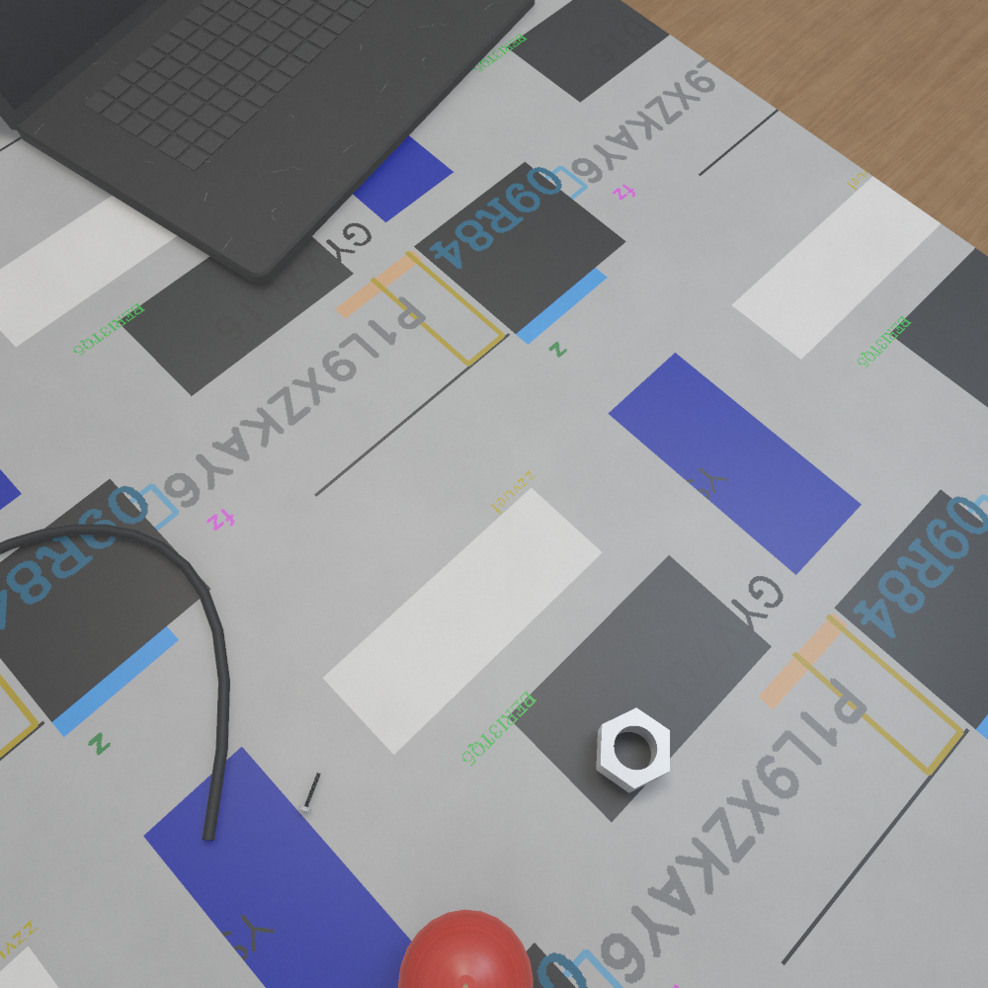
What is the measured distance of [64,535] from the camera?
602mm

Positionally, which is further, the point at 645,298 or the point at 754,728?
the point at 645,298

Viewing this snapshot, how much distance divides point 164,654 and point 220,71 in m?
0.458

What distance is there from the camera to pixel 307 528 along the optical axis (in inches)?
24.05

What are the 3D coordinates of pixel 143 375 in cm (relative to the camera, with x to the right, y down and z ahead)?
(-23.7, -8.0, 65.3)

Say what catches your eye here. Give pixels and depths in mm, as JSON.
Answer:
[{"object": "nut", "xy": [652, 737], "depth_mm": 546}]

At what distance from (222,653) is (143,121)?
41.9cm

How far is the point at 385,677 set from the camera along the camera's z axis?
22.58 inches

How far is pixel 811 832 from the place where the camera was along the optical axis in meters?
0.544

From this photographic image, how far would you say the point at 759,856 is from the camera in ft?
1.765

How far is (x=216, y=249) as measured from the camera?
26.84 inches

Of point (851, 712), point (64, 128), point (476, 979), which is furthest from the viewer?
point (64, 128)

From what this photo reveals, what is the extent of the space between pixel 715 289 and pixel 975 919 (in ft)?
1.398

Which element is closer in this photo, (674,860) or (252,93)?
(674,860)

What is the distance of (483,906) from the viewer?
1.720 feet

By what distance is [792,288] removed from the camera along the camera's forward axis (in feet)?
2.277

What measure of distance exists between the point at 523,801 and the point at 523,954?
0.290 feet

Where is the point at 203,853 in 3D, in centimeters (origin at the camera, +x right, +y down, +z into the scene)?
(-16.0, 19.8, 53.2)
